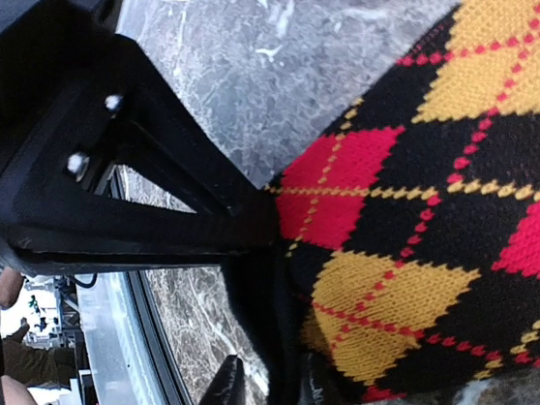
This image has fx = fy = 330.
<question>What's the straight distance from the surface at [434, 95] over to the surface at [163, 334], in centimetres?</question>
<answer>21.0cm</answer>
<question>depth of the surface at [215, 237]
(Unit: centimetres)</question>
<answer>9.0cm</answer>
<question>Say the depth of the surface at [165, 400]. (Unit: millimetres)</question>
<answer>204mm</answer>
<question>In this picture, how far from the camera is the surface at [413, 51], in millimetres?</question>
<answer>68mm</answer>
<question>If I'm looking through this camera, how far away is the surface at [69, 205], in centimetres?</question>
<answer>6.3cm</answer>
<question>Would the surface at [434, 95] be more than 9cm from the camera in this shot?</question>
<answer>no</answer>
